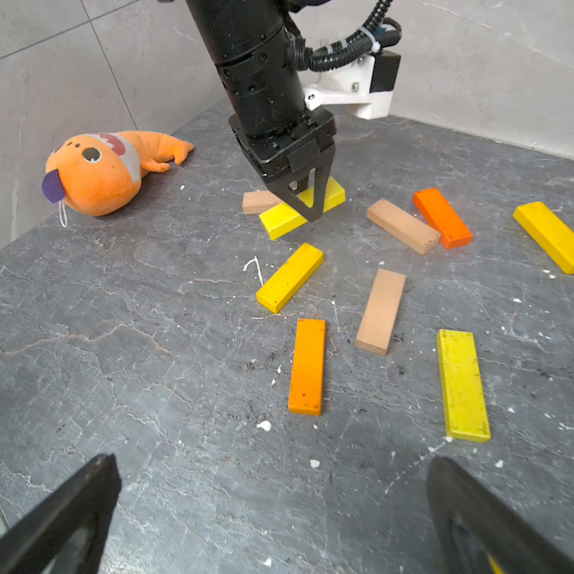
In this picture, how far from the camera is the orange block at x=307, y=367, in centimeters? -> 30.2 cm
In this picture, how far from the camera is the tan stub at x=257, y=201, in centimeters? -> 45.0 cm
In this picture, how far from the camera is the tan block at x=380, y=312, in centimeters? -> 32.6 cm
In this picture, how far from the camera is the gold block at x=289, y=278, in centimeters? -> 36.5 cm
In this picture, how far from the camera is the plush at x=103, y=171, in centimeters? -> 43.5 cm
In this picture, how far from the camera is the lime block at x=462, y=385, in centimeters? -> 27.6 cm
